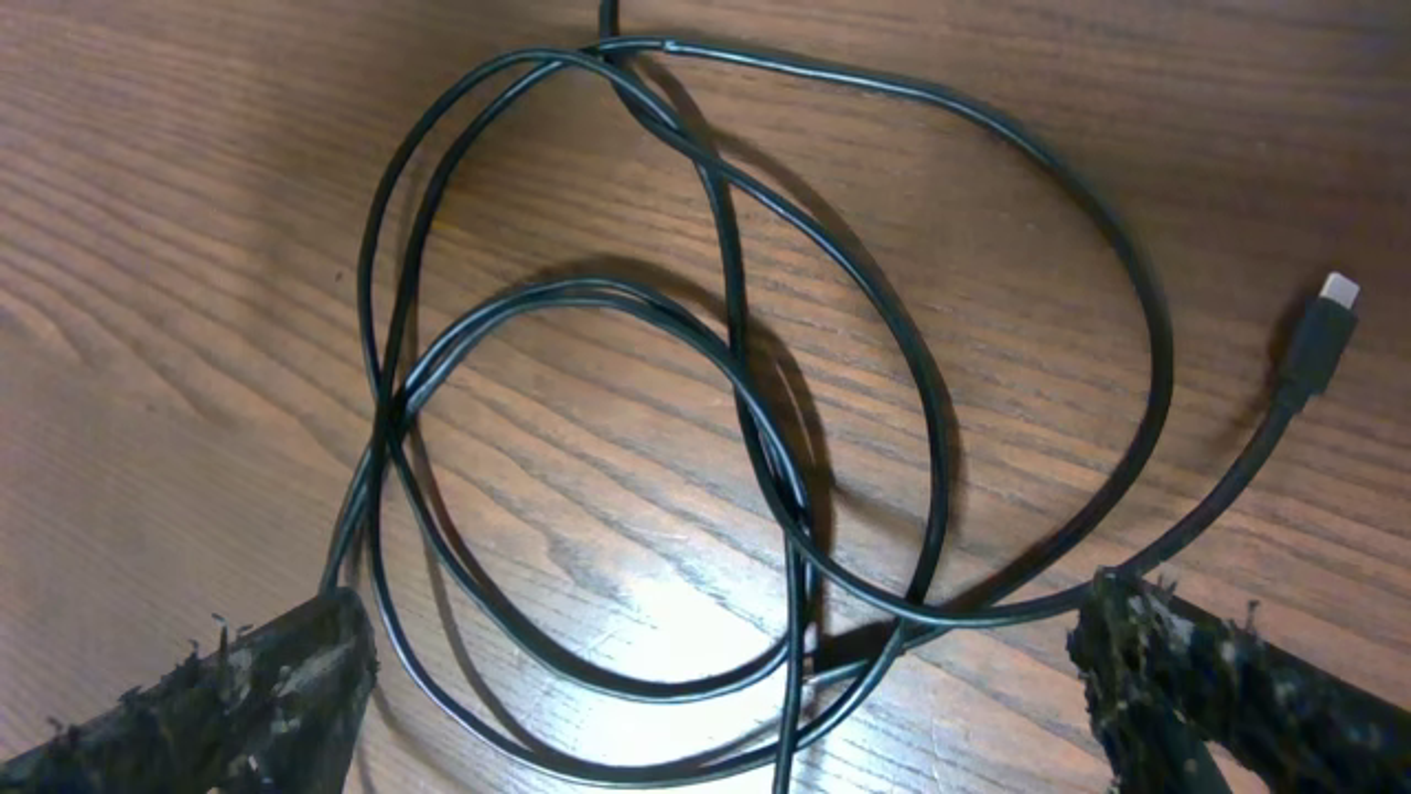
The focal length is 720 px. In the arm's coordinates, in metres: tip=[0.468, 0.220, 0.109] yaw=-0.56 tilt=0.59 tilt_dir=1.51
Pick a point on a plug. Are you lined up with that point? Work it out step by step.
Plug: at (1323, 331)
Going straight down, the gripper lands at: (813, 559)
Error right in the image ≈ 0.116 m
Error up in the image ≈ 0.055 m
Image right, in the arm's axes = (cos(yaw), sin(yaw)) = (cos(-0.56), sin(-0.56)) = (0.847, -0.531)
Image up, in the arm's axes = (-sin(yaw), cos(yaw)) = (0.531, 0.847)
Move = error right * image right + error up * image up = 0.116 * (0.847, -0.531) + 0.055 * (0.531, 0.847) = (0.127, -0.015) m
Target = tip + move = (0.468, 0.220) + (0.127, -0.015) = (0.595, 0.205) m
Distance to move = sqrt(0.127^2 + (-0.015)^2) = 0.128 m
Lined up (within 0.02 m)? 0.128 >= 0.02, so no
